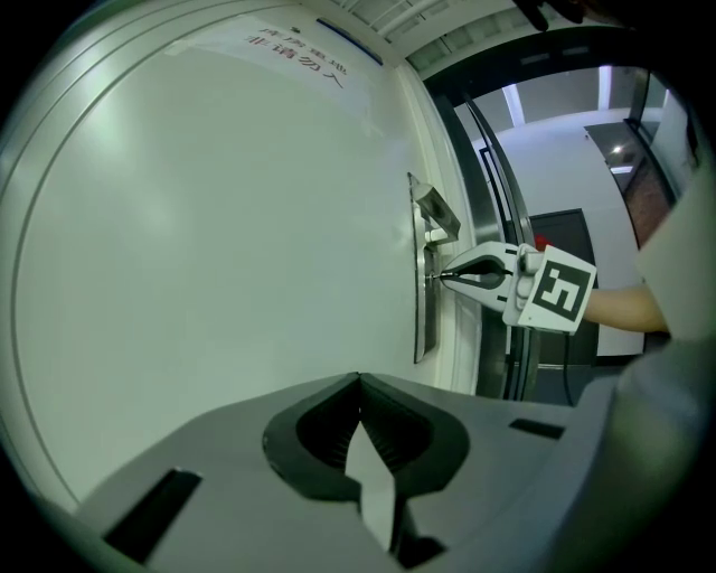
Q1. Of point (x=451, y=186) and point (x=472, y=259), which lies nearer to the camera?
A1. point (x=472, y=259)

Q2. What's nearer the camera in this picture, point (x=478, y=297) or point (x=344, y=294)?
A2. point (x=344, y=294)

Q3. Which would the camera see as farther away: point (x=281, y=388) or point (x=463, y=309)?
A3. point (x=463, y=309)

Q4. I want to know how far point (x=228, y=309) is from the camera. Give it in millimetres. Just the number.
A4. 98

